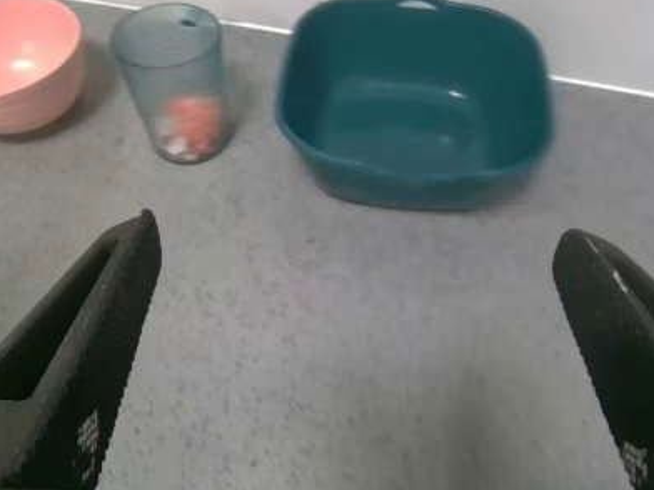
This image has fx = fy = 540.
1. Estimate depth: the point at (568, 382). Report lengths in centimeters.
Approximately 37.4 cm.
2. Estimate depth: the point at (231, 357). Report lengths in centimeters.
Approximately 37.7 cm.
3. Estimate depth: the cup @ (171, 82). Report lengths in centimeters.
Approximately 40.7 cm.
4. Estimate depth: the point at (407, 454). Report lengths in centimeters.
Approximately 34.3 cm.
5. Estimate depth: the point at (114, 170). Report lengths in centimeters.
Approximately 47.7 cm.
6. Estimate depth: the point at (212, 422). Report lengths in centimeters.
Approximately 35.0 cm.
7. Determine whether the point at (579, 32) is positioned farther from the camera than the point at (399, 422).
Yes.
